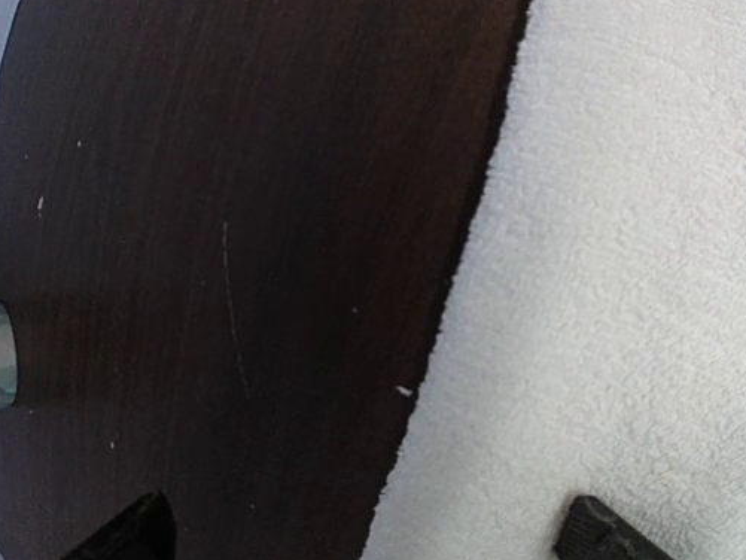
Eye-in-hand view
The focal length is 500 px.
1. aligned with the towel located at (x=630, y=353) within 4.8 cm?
no
